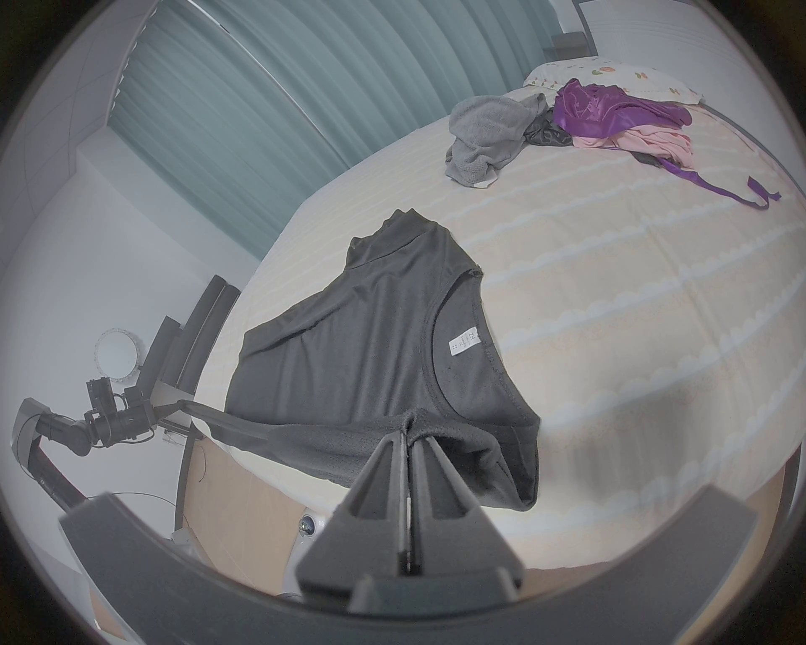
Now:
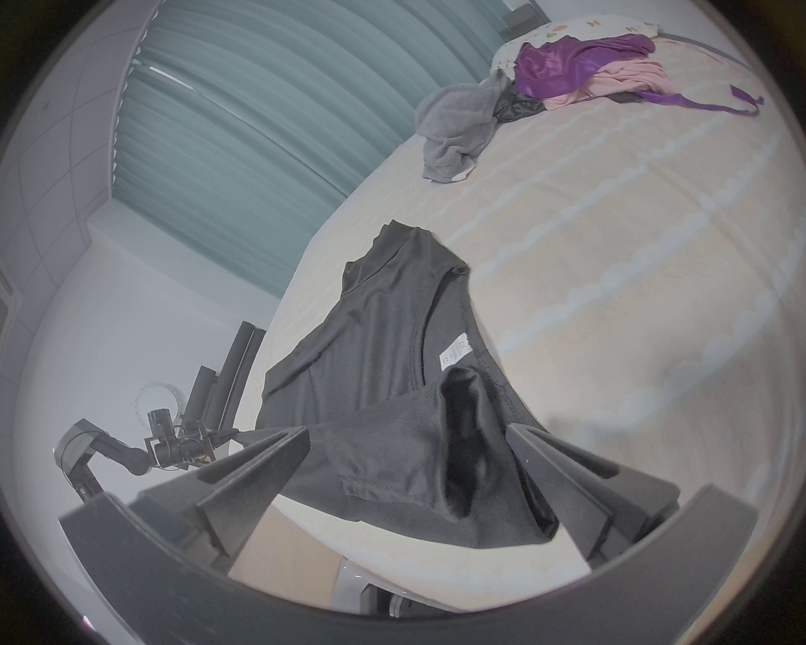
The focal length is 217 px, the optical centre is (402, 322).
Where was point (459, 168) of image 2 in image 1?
[483, 176]
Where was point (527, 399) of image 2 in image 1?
[520, 386]
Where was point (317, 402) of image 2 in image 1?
[312, 369]
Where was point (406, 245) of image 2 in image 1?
[422, 236]
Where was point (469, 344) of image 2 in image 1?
[478, 337]
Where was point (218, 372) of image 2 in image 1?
[182, 324]
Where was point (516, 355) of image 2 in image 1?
[514, 352]
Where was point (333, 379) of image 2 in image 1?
[331, 348]
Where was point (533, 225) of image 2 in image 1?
[542, 251]
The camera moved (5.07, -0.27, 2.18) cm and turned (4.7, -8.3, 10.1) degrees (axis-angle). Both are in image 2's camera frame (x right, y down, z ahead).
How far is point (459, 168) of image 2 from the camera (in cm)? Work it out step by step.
In image 1: (483, 176)
Lens distortion: too large to triangulate
Depth by eye ≈ 29.9 cm
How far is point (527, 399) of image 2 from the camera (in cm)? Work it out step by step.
In image 1: (520, 386)
Lens distortion: too large to triangulate
Depth by eye ≈ 12.2 cm
